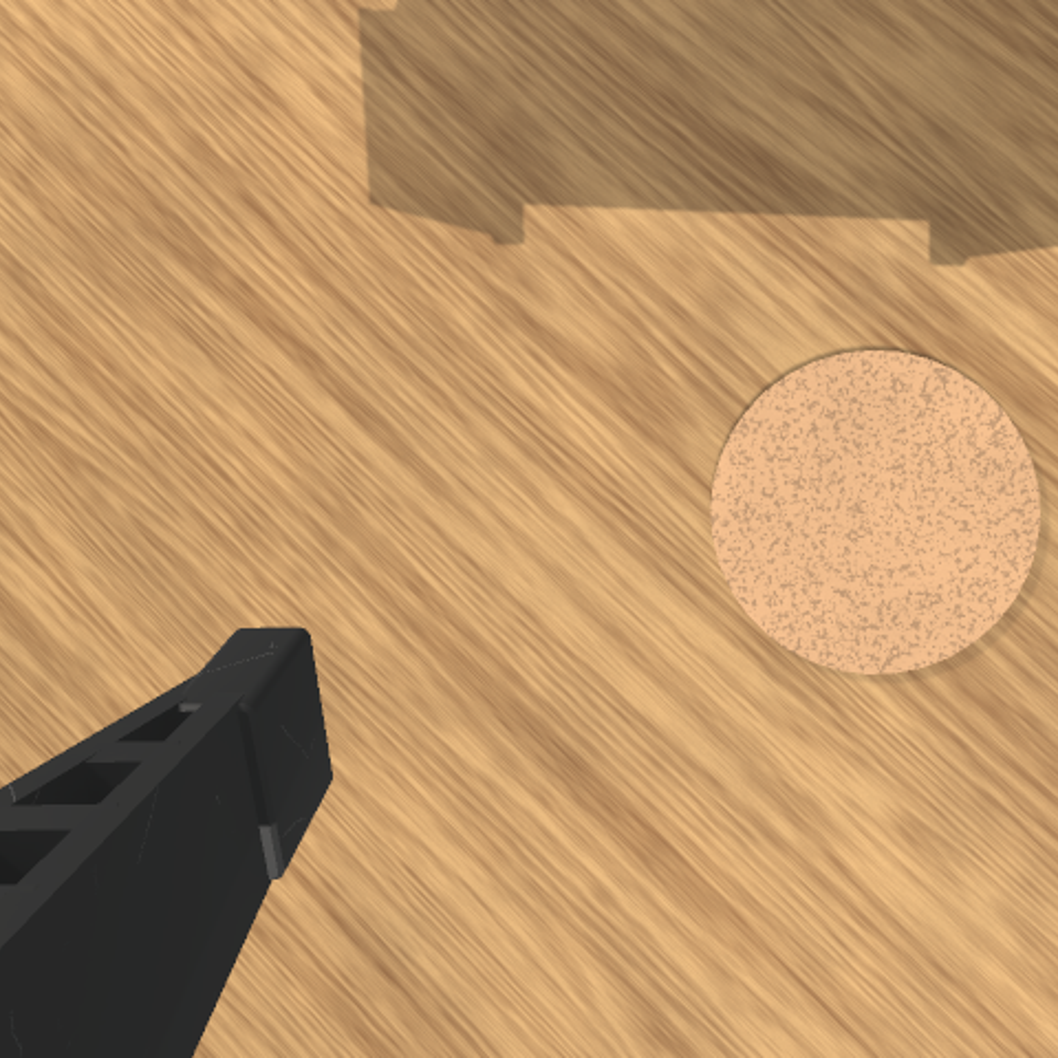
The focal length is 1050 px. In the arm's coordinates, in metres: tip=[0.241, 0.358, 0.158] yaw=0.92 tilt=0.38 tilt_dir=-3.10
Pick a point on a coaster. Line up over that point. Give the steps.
Coaster: at (876, 512)
Going straight down, the gripper lands at: (878, 540)
Offset right in the image ≈ 0.000 m
Offset up in the image ≈ 0.009 m
Image right, in the arm's axes = (cos(yaw), sin(yaw)) = (cos(0.92), sin(0.92)) = (0.606, 0.796)
Image up, in the arm's axes = (-sin(yaw), cos(yaw)) = (-0.796, 0.606)
Move = offset right × image right + offset up × image up = 0.000 × (0.606, 0.796) + 0.009 × (-0.796, 0.606) = (-0.007, 0.005) m
Goal = tip + move = (0.241, 0.358) + (-0.007, 0.005) = (0.234, 0.363) m
Length of the move = √((-0.007)² + 0.005²) = 0.009 m
Lined up already (within 0.02 m)? 0.009 < 0.02, so yes
